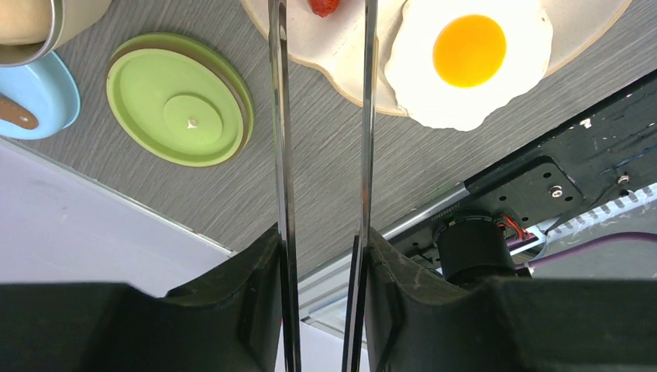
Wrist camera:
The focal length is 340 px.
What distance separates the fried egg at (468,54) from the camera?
That's 191 millimeters.
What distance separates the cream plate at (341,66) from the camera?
That's 204 millimeters.
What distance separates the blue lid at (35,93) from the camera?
That's 248 millimeters.
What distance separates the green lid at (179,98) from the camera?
That's 254 millimeters.
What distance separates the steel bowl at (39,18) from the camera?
That's 182 millimeters.
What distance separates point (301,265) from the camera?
That's 425 millimeters.
